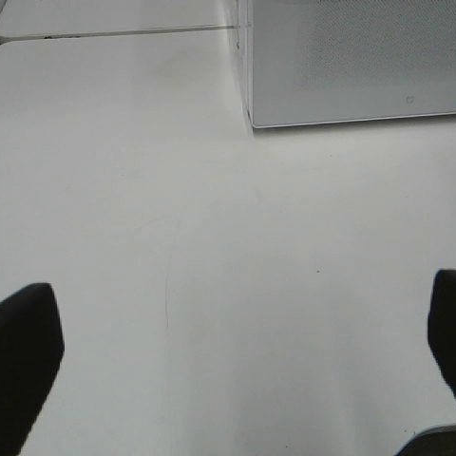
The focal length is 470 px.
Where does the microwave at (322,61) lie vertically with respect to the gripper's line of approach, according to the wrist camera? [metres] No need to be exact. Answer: up 0.04
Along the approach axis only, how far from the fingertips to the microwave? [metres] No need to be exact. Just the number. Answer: 0.39
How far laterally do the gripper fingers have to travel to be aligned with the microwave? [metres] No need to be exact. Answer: right 0.08
